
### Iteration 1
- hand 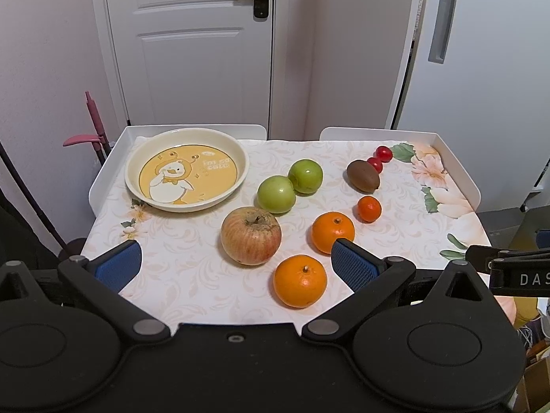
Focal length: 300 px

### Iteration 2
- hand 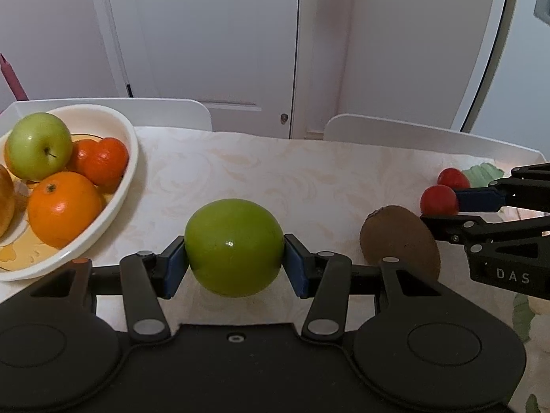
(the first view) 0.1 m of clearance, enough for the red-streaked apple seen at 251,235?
Yes

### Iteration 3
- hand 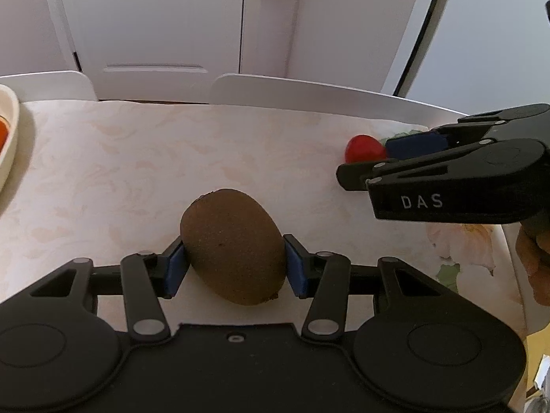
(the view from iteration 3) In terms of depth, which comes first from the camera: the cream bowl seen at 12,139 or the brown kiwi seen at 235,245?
The brown kiwi
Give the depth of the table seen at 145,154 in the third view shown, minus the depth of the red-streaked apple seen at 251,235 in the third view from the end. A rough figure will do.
-0.11 m
